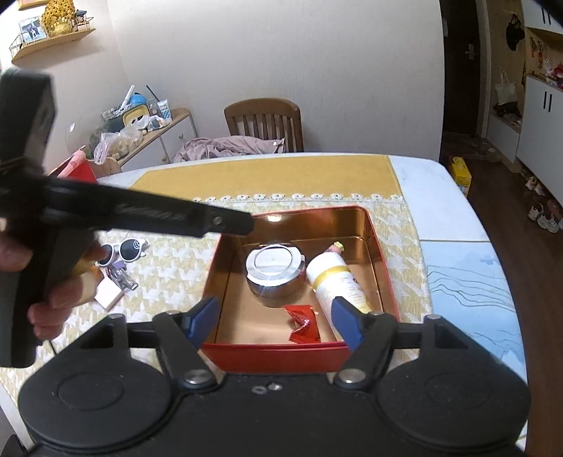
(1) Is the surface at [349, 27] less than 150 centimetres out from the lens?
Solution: Yes.
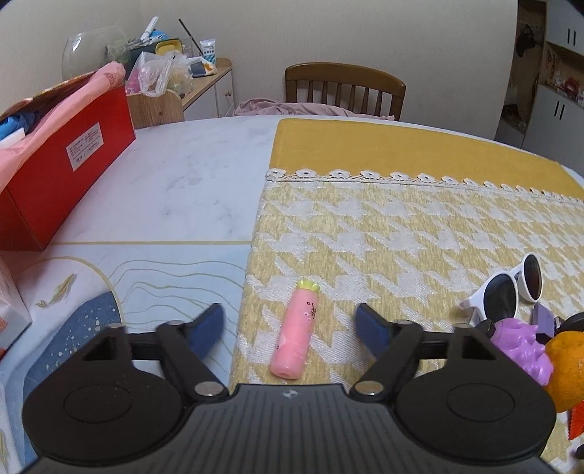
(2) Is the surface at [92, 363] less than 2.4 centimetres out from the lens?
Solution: No.
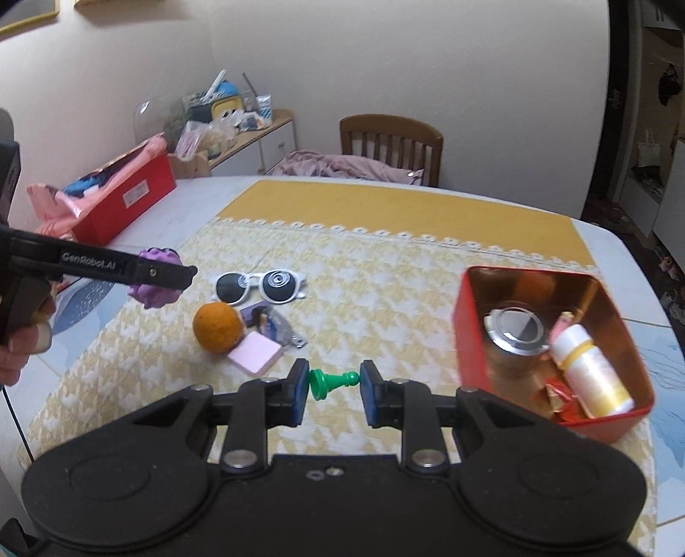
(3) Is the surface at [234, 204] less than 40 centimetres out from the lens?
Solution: No.
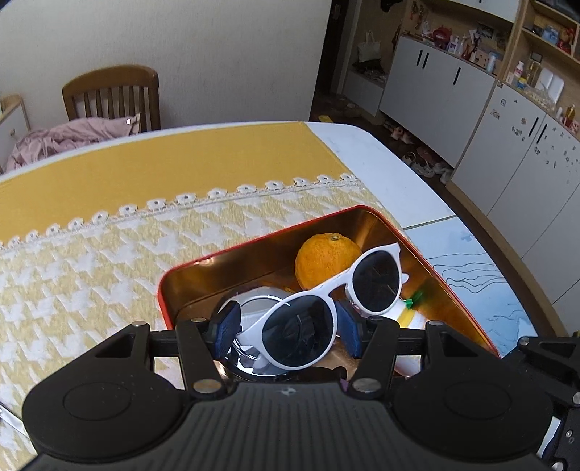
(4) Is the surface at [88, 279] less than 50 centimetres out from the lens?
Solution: Yes.
